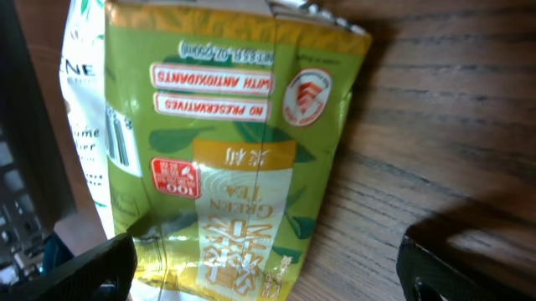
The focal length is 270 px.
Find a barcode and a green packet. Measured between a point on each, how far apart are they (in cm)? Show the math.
Barcode: pixel (121, 149), depth ≈ 8.8 cm
Green packet: pixel (229, 80), depth ≈ 7.3 cm
Difference in the image plane ≈ 4.2 cm
Depth difference = 8.8 - 7.3 = 1.5 cm
Distance = √(difference in the image plane² + depth difference²) = √(4.2² + 1.5²) = 4.5 cm
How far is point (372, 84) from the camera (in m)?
0.087
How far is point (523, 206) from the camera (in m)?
0.074
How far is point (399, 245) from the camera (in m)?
0.100
